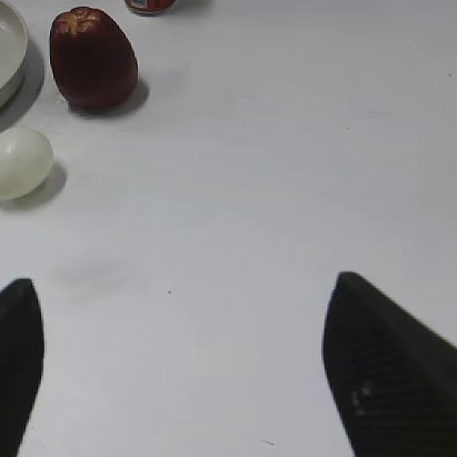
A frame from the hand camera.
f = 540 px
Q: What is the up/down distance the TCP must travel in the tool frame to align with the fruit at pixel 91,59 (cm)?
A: up by 0.7 cm
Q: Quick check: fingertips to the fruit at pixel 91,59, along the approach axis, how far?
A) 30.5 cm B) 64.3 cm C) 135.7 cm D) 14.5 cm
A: A
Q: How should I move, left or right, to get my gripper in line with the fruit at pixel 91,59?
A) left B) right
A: A
